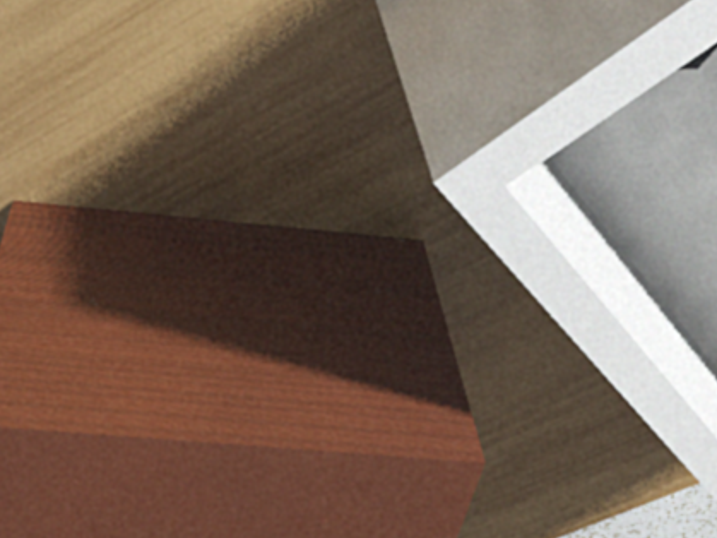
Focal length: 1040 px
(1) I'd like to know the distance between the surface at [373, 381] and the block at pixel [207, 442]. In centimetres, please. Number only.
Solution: 3.3
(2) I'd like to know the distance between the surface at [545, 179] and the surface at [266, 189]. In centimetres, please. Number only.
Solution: 5.7
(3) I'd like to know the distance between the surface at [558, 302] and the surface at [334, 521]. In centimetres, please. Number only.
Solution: 5.4
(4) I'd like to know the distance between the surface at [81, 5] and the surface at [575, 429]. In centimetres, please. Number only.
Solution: 15.1
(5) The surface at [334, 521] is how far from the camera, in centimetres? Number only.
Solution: 17.2
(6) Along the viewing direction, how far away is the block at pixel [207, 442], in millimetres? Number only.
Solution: 159
